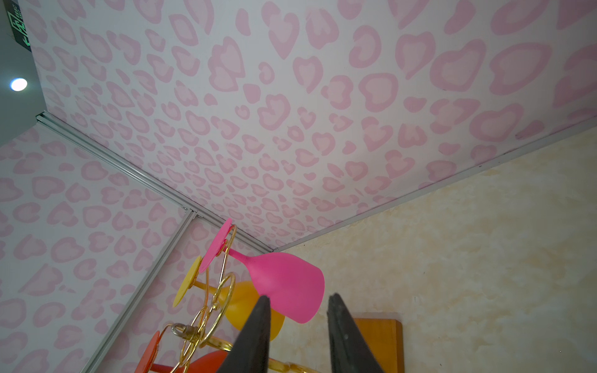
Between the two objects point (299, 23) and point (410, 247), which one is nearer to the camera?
point (299, 23)

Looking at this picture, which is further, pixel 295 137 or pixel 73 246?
pixel 73 246

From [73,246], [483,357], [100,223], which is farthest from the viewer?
[100,223]

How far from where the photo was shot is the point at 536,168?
340 millimetres

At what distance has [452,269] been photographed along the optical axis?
14.08 inches

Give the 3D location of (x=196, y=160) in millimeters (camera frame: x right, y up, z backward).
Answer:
(-333, 85, -696)

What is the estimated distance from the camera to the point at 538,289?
0.270 meters

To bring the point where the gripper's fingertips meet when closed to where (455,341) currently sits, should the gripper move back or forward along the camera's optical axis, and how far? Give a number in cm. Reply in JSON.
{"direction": "forward", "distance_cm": 21.2}

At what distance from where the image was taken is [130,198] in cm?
78.1

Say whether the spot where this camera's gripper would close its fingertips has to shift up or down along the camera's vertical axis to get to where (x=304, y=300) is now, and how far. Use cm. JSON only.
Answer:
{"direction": "down", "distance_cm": 9.9}

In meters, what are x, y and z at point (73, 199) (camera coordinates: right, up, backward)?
(-0.737, -0.035, -0.689)

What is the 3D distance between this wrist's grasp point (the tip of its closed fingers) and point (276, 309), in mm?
236

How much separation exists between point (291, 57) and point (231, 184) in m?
0.461

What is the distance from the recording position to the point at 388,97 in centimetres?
39.6

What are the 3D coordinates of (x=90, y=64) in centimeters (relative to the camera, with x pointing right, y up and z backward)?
(-53.0, 29.8, -53.8)

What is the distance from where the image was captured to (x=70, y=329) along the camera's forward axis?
1.933 ft

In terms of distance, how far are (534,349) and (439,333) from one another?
0.104 m

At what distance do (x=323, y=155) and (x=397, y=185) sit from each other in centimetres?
20.4

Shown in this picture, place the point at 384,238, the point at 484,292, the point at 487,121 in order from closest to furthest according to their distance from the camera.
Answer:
the point at 484,292
the point at 487,121
the point at 384,238

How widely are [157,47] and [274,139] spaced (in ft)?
1.033

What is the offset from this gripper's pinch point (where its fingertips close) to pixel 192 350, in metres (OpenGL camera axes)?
(-0.116, -0.121, -0.141)

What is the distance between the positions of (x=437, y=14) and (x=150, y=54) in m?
0.569

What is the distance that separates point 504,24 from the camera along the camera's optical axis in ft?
0.948

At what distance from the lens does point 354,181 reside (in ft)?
1.869

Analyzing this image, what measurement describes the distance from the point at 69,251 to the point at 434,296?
0.979 metres

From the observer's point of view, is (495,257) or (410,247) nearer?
(495,257)

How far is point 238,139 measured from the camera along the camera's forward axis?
0.579 m
